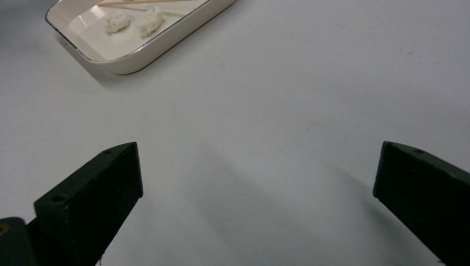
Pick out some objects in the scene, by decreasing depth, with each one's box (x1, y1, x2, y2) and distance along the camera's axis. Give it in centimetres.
- white enamel tray: [45, 0, 235, 74], 24.0 cm
- white cotton ball: [104, 12, 131, 33], 22.2 cm
- white cotton ball: [139, 7, 163, 38], 19.8 cm

